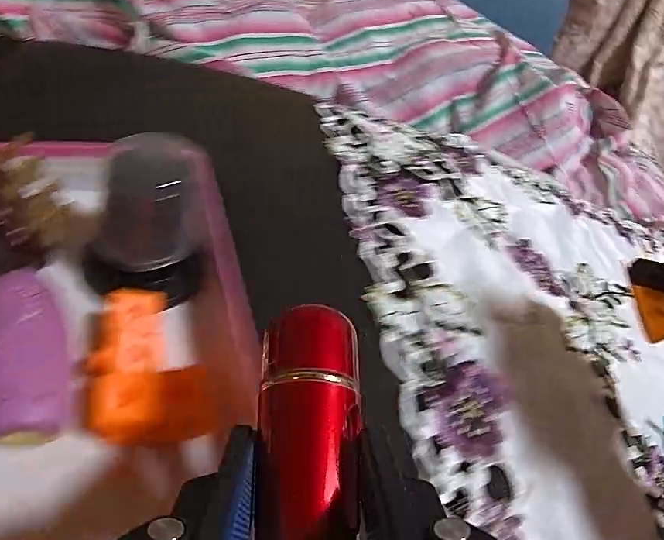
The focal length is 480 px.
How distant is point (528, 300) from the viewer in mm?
343

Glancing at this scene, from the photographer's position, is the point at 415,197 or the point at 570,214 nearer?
the point at 415,197

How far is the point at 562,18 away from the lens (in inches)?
39.12

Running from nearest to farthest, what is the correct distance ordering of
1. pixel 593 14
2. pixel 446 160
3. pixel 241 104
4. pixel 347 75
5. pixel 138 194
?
1. pixel 138 194
2. pixel 241 104
3. pixel 446 160
4. pixel 347 75
5. pixel 593 14

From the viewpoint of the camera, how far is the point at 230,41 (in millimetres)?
566

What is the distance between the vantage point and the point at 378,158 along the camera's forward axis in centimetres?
40.9

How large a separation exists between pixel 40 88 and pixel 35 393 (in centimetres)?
29.3

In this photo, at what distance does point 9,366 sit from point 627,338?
0.471 m

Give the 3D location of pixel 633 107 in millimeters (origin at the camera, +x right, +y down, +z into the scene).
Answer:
(898, -503, 1155)

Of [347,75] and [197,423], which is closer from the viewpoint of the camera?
[197,423]

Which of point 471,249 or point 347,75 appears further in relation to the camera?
point 347,75

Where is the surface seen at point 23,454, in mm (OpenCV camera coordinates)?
(-112, 65, 136)

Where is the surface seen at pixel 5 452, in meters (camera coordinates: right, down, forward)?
(-0.119, 0.064, 0.134)

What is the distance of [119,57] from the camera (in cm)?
39.6

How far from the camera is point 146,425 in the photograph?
15.0 centimetres

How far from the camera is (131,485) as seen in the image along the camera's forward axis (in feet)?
0.481

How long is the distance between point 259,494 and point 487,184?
0.445 m

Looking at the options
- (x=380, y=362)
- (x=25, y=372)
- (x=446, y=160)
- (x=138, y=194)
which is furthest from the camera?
(x=446, y=160)

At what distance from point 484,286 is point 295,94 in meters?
0.265

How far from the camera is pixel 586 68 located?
4.039 feet

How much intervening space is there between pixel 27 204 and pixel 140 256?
5.5 centimetres

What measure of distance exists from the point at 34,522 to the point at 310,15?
0.763 meters

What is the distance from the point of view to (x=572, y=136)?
0.689m
